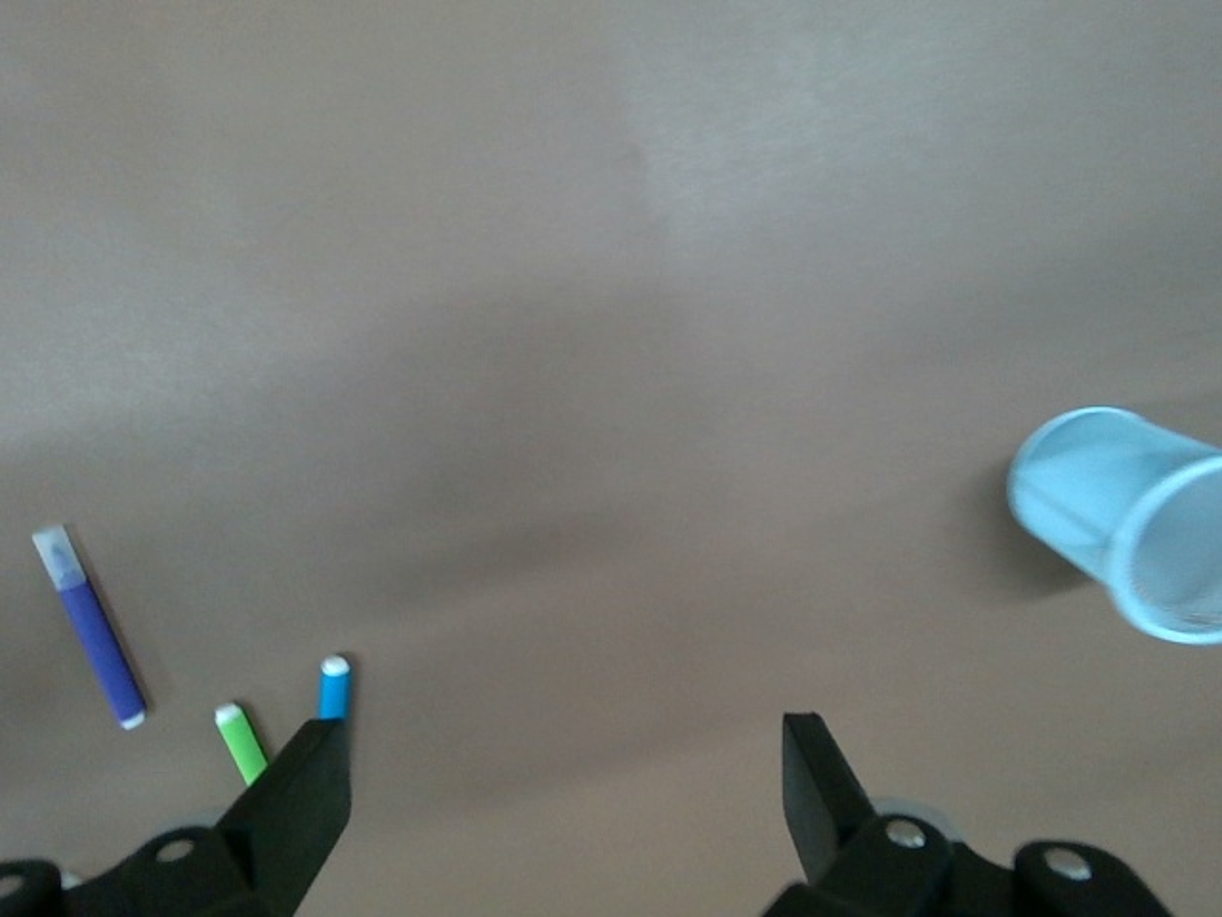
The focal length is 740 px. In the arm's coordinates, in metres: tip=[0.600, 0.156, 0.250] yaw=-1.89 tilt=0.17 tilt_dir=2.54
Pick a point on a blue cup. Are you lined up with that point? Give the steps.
Blue cup: at (1117, 491)
Spot straight below the gripper: (612, 441)
Offset right in the image: about 0.234 m
Offset up in the image: about -0.006 m
Image right, in the arm's axes = (cos(yaw), sin(yaw)) = (cos(-1.89), sin(-1.89)) = (-0.314, -0.949)
Image up, in the arm's axes = (-sin(yaw), cos(yaw)) = (0.949, -0.314)
Move = offset right * image right + offset up * image up = 0.234 * (-0.314, -0.949) + (-0.006) * (0.949, -0.314) = (-0.079, -0.220) m
Goal = tip + move = (0.600, 0.156) + (-0.079, -0.220) = (0.521, -0.064) m
Length of the move = sqrt((-0.079)^2 + (-0.220)^2) = 0.234 m
Lined up (within 0.02 m)? 0.234 >= 0.02, so no
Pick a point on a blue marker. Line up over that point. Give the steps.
Blue marker: at (62, 562)
Spot straight below the gripper: (612, 441)
Offset right in the image: about -0.328 m
Offset up in the image: about -0.073 m
Image right, in the arm's axes = (cos(yaw), sin(yaw)) = (cos(-1.89), sin(-1.89)) = (-0.314, -0.949)
Image up, in the arm's axes = (-sin(yaw), cos(yaw)) = (0.949, -0.314)
Move = offset right * image right + offset up * image up = -0.328 * (-0.314, -0.949) + (-0.073) * (0.949, -0.314) = (0.034, 0.334) m
Goal = tip + move = (0.600, 0.156) + (0.034, 0.334) = (0.634, 0.490) m
Length of the move = sqrt(0.034^2 + 0.334^2) = 0.336 m
Lined up to begin with (within 0.02 m)? 0.336 >= 0.02, so no
